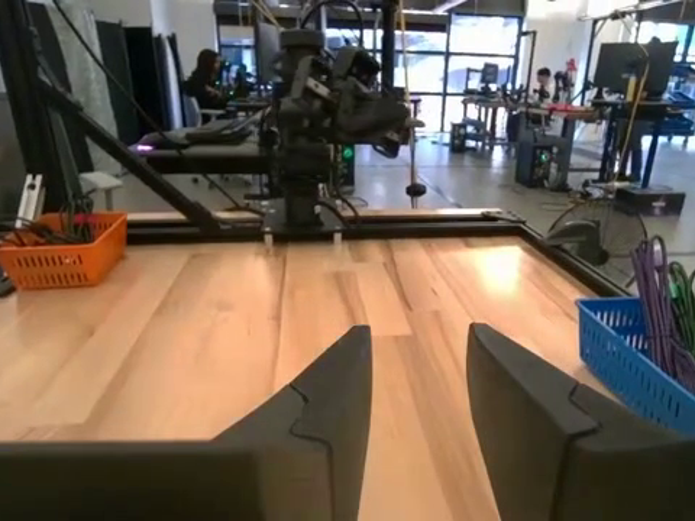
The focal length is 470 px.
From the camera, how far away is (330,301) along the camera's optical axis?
0.554 meters

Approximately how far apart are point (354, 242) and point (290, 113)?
0.220 m

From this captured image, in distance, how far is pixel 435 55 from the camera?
495.7 centimetres

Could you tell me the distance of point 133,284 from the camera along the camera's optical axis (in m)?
0.600

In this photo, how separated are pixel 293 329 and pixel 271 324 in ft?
0.086

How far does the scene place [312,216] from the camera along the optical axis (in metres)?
0.761

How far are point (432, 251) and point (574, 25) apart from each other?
5105 mm

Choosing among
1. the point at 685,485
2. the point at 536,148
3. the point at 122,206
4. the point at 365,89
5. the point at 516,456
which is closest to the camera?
the point at 685,485

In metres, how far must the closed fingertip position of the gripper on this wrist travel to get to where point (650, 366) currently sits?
0.305

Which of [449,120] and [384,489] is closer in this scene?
[384,489]

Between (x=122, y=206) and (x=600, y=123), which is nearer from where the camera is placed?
(x=122, y=206)

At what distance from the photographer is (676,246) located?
3.251 metres

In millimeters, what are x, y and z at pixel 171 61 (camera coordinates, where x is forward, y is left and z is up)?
(4736, 1722, 1962)

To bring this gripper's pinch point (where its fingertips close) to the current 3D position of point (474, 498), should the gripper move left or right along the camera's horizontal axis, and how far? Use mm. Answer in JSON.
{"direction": "right", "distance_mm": 62}

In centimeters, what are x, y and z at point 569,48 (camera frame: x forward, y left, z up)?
(472.2, -232.1, 221.2)

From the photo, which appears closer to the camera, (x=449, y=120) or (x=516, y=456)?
(x=516, y=456)

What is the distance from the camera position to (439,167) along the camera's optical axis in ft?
17.607

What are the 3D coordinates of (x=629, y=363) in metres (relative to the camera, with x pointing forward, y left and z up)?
(0.354, -0.223, -0.082)

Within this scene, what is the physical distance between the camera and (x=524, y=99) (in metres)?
4.893

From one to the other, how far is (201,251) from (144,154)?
0.619m

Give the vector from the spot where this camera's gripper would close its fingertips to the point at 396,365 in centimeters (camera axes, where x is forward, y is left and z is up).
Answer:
(31.9, -2.7, -7.7)

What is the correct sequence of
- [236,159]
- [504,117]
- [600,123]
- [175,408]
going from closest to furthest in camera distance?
[175,408] < [236,159] < [600,123] < [504,117]

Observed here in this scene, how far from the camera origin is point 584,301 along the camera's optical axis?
41.5 centimetres

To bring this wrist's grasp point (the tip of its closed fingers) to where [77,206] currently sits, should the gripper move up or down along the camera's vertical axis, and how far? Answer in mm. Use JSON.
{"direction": "up", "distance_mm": 93}

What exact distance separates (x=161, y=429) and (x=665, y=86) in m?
5.031

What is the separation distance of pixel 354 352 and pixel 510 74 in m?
5.508

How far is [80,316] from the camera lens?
522 mm
